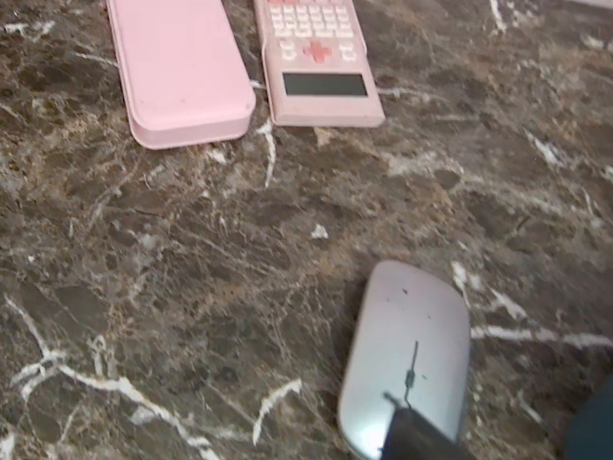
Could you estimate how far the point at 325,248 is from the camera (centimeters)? Close to 37.6 centimeters.
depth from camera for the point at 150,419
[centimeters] About 30.0 centimeters from the camera.
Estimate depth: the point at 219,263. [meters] Roughly 0.351 meters from the viewpoint.
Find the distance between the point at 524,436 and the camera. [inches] Estimated at 14.2 inches.
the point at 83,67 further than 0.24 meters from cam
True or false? true
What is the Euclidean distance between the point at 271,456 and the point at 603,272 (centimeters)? ~23.8 centimeters
